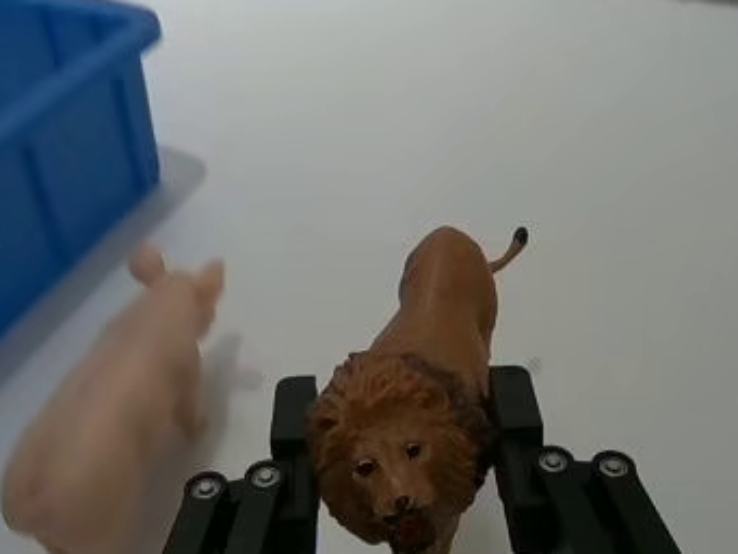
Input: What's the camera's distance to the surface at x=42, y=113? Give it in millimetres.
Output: ~263 mm
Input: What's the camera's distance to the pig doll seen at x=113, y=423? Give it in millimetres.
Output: ~212 mm
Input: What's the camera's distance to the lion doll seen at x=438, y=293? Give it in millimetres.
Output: ~178 mm
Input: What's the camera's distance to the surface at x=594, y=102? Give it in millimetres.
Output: ~386 mm
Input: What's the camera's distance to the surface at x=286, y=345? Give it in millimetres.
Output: ~287 mm
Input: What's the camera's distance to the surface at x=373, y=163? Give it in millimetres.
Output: ~358 mm
